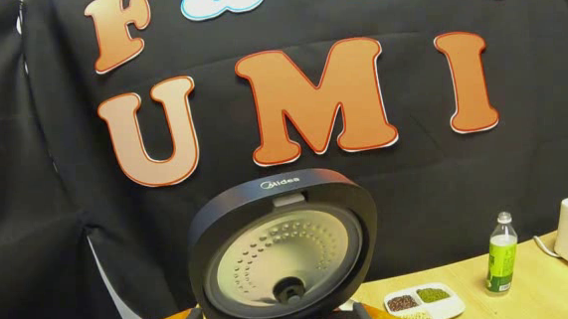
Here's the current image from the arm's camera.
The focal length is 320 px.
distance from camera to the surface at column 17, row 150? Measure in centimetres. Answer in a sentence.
The surface at column 17, row 150 lies at roughly 69.7 centimeters from the camera.
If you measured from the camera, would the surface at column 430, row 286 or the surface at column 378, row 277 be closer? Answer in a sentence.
Between the surface at column 430, row 286 and the surface at column 378, row 277, the one more in the foreground is the surface at column 430, row 286.
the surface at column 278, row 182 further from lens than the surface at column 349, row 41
no
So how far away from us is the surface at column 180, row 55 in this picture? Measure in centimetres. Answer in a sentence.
The surface at column 180, row 55 appears at a camera distance of 77.8 centimeters.
